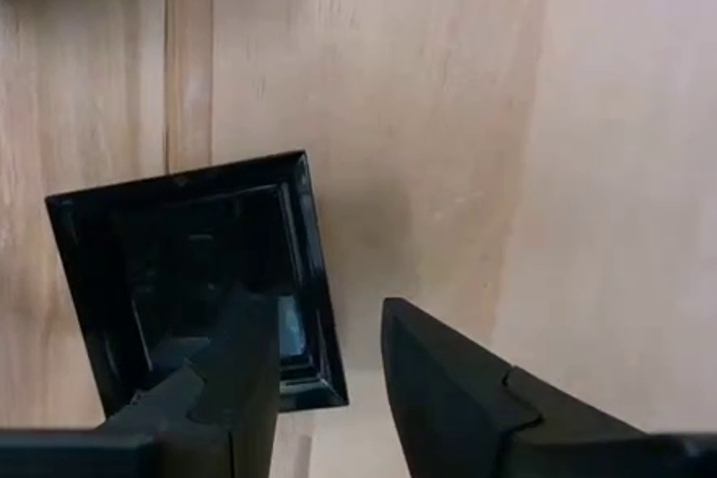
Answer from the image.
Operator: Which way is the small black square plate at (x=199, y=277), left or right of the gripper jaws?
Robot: Left.
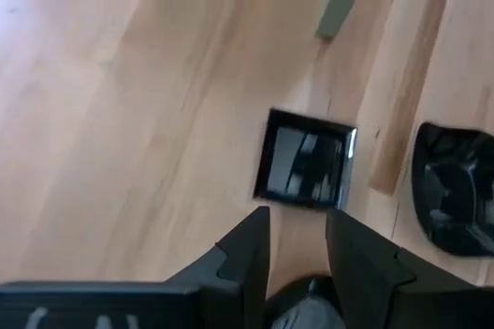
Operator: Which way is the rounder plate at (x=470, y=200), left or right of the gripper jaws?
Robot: Right.
